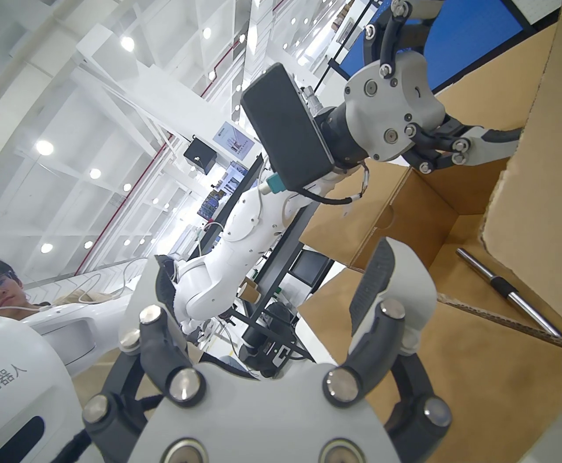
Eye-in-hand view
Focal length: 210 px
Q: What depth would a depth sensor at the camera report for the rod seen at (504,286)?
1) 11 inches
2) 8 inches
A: 1
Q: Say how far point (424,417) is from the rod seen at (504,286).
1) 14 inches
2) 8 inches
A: 1
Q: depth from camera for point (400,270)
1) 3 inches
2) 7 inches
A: 1
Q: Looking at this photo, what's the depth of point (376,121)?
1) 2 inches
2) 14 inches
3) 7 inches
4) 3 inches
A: 3
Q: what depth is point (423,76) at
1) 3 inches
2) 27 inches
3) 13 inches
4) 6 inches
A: 4
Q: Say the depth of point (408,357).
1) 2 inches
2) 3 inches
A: 2
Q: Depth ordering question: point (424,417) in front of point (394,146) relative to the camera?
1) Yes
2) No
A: 1
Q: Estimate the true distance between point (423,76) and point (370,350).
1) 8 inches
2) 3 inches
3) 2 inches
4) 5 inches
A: 1
